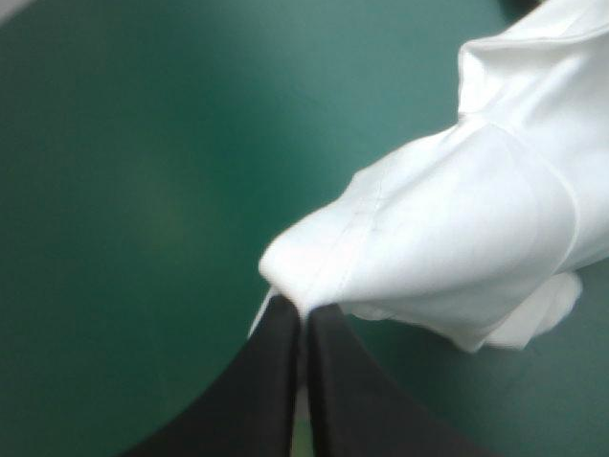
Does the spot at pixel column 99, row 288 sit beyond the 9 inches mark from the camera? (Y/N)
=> Y.
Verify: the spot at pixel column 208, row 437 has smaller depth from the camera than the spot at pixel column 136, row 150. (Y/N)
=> Y.
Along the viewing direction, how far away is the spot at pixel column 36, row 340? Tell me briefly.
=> Somewhere near 18.1 inches.
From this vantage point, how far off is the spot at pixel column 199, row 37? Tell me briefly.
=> Roughly 18.3 inches from the viewpoint.
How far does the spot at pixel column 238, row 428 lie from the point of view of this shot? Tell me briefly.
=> 2.6 inches from the camera.
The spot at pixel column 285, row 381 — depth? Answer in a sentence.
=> I'd estimate 3.2 inches.
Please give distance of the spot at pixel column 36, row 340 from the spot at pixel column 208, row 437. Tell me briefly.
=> Around 18.5 inches, point to point.
